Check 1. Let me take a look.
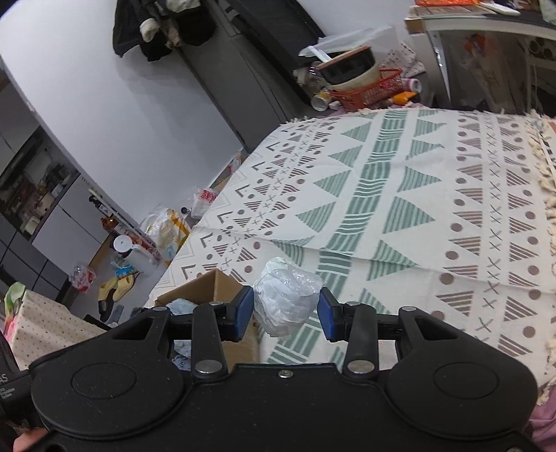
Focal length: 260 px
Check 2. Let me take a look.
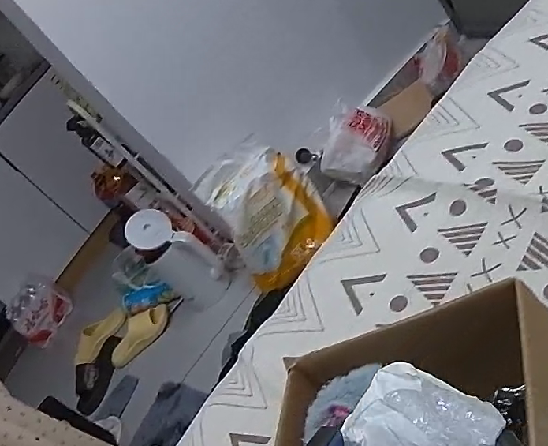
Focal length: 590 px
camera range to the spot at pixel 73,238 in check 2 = 235 centimeters
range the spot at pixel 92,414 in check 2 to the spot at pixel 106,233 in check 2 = 97 centimeters
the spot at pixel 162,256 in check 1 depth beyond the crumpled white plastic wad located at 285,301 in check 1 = 111 centimeters
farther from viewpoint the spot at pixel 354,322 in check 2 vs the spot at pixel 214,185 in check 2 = the spot at pixel 214,185 in check 2
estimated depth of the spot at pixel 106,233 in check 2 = 237 centimeters
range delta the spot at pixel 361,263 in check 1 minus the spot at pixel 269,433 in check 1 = 28 centimeters
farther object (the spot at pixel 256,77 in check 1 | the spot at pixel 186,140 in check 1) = the spot at pixel 186,140 in check 1
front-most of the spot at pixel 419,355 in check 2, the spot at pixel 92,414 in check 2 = the spot at pixel 419,355 in check 2
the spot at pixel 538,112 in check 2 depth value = 45 centimeters
